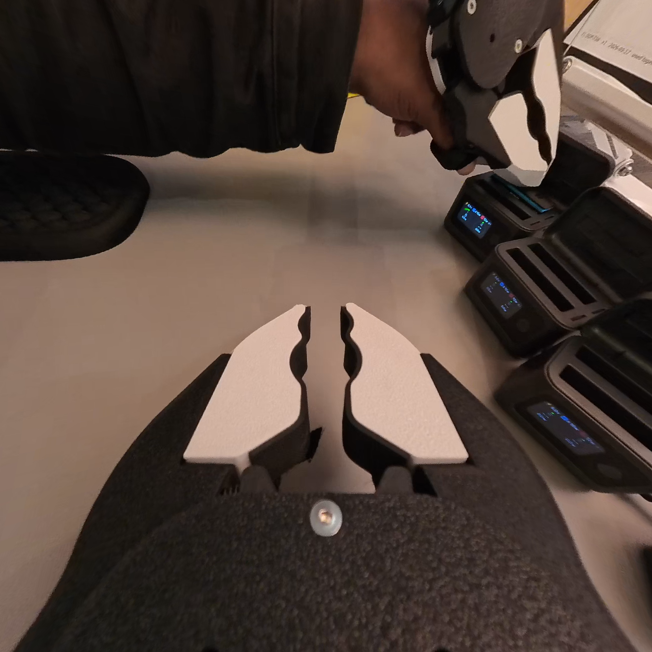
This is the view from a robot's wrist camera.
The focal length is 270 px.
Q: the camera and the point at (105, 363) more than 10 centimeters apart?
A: yep
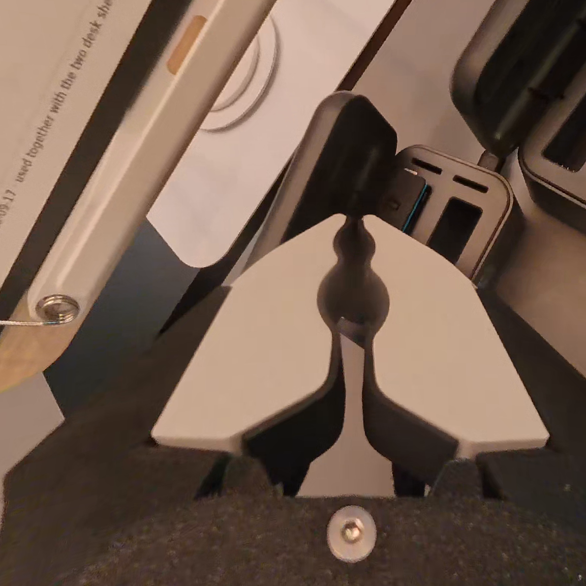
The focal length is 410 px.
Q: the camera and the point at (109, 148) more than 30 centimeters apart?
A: nope
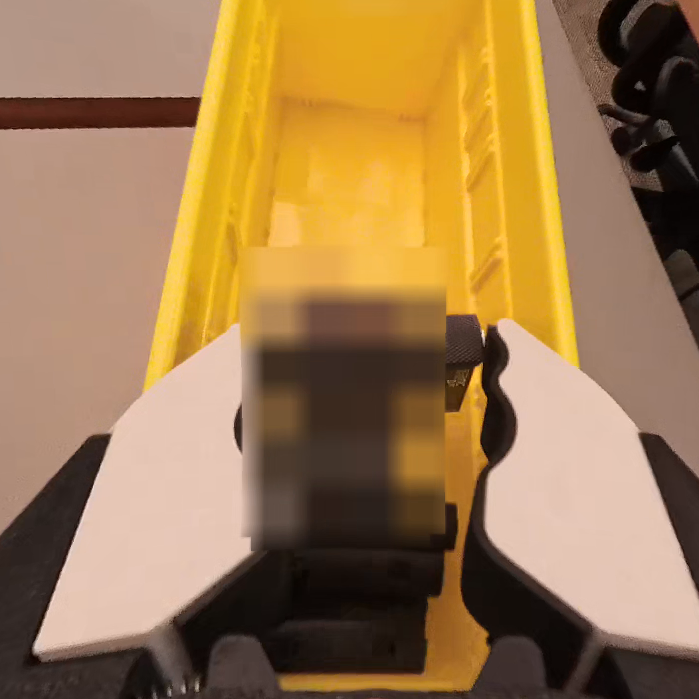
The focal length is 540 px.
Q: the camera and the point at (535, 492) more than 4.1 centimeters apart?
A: yep
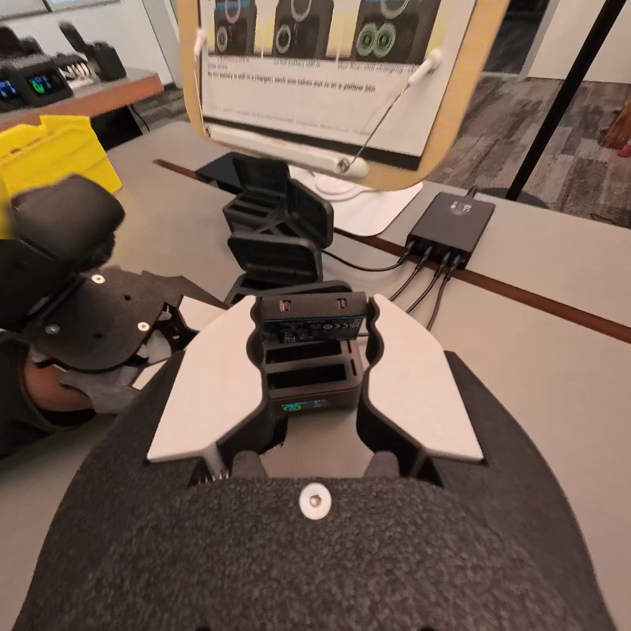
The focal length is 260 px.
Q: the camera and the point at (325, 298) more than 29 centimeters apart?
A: nope
